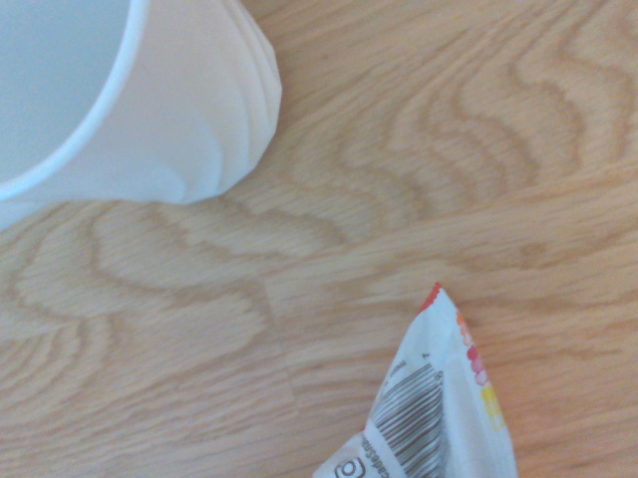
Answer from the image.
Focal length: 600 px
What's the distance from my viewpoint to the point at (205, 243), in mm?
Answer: roughly 200mm
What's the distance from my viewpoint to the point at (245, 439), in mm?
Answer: roughly 194mm
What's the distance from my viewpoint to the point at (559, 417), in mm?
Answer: roughly 168mm
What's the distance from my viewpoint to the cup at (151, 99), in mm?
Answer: roughly 120mm
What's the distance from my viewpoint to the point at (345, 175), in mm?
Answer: roughly 187mm
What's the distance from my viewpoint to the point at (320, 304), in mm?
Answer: roughly 188mm
